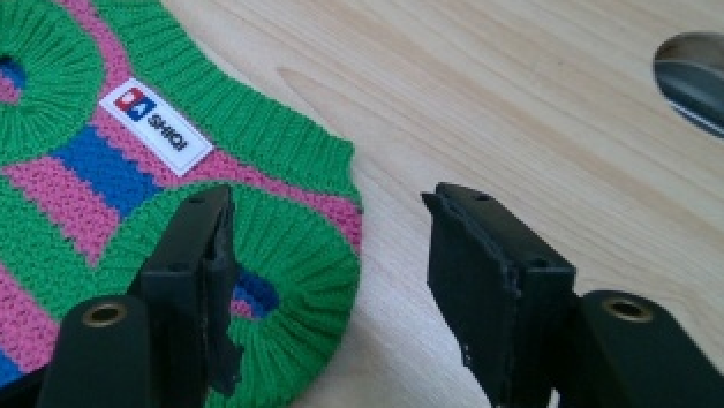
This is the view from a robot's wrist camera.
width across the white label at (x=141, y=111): 14 mm.
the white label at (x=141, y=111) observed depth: 155 mm.
